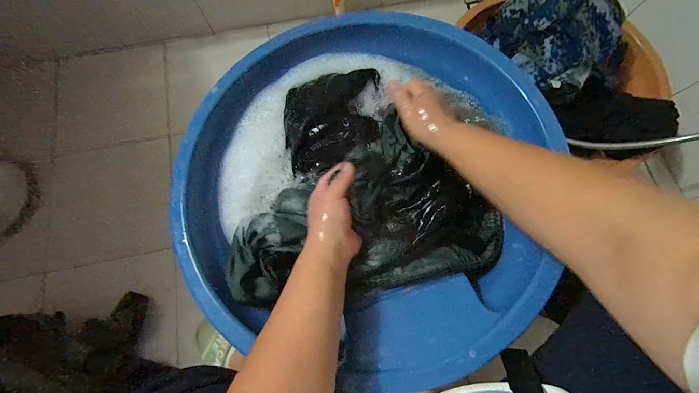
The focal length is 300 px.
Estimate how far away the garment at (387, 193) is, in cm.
41.1
